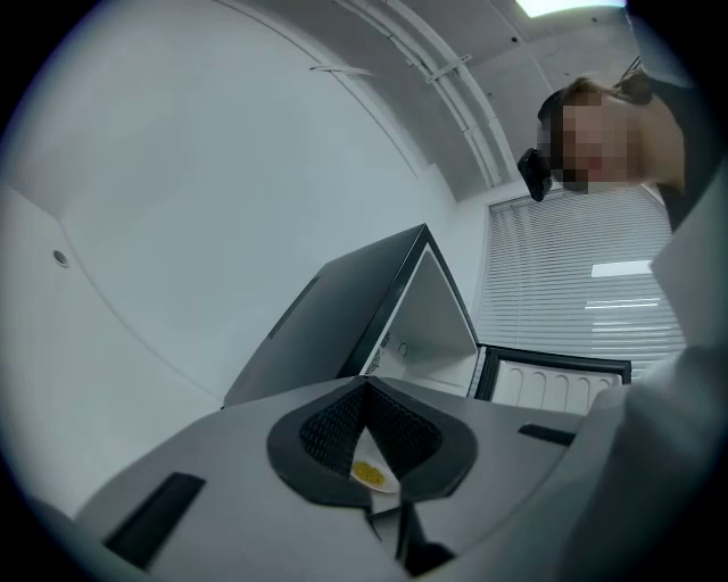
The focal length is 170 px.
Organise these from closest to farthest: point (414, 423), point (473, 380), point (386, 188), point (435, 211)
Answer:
point (414, 423), point (473, 380), point (386, 188), point (435, 211)

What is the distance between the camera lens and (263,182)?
41.6 cm

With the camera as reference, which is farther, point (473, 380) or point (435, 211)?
point (435, 211)

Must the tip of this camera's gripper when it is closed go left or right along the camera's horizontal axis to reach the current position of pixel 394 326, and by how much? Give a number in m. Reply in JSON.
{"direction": "right", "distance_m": 0.080}

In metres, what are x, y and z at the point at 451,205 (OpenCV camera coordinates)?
(0.716, -0.718, 1.234)

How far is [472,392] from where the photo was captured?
1.174 ft

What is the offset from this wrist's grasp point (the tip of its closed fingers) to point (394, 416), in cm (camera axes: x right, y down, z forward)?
(0.8, 1.0, -3.4)

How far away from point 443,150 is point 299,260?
5.861 ft

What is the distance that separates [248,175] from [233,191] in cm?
7.0

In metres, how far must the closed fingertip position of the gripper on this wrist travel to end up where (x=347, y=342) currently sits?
0.07

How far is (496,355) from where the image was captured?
37.4cm

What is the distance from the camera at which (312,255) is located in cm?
50.2

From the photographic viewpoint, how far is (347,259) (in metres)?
0.38

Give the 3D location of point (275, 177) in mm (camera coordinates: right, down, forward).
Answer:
(-270, -355, 440)

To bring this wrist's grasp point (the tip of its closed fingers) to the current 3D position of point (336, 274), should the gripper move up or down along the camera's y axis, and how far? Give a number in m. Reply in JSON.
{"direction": "up", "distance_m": 0.091}

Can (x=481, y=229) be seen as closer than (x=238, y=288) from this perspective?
No

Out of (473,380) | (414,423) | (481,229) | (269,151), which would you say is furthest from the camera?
(481,229)

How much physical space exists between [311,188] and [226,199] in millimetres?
267

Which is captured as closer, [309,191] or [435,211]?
[309,191]

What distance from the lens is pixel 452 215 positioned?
1213mm

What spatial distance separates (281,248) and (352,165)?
490mm

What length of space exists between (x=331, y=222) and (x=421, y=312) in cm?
41.0

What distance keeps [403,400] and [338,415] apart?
0.109 feet

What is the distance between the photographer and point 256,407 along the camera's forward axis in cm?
6.2

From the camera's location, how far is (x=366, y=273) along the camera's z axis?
0.26 metres

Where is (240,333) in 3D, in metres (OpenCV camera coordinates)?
(-0.302, 0.101, 0.365)

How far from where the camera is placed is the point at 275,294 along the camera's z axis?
428mm
